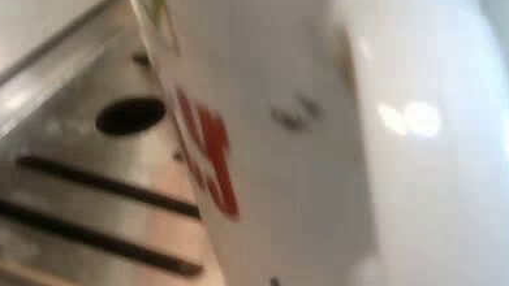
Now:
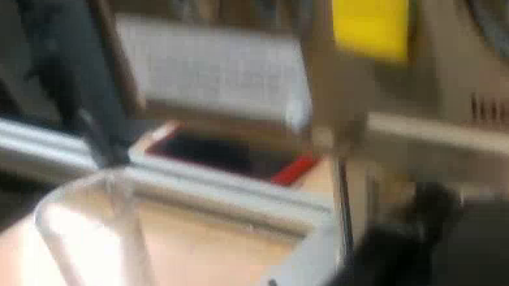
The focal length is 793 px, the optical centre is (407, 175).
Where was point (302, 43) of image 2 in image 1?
out of view
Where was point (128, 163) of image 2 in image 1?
out of view
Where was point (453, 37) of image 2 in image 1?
out of view
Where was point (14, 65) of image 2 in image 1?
out of view
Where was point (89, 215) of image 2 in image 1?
out of view
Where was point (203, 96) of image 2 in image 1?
out of view
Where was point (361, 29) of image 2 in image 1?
out of view
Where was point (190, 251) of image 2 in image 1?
out of view
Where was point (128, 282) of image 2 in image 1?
out of view
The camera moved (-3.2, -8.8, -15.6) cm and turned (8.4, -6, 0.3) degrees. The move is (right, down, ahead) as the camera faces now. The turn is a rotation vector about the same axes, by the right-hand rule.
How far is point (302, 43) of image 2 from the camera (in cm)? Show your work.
Match in image 1: out of view, so can't triangulate
Estimated depth ~ 20.8 cm
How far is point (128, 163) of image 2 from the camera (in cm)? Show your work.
Match in image 1: out of view, so can't triangulate
Estimated depth ~ 68.1 cm
